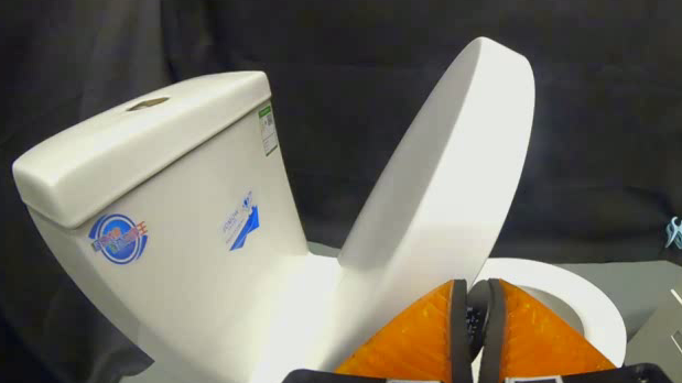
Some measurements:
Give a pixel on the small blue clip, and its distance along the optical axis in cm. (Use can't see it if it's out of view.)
x=677, y=232, 99.9 centimetres
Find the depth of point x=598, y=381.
6.0 centimetres
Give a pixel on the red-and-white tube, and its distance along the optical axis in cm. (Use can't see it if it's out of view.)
can't see it
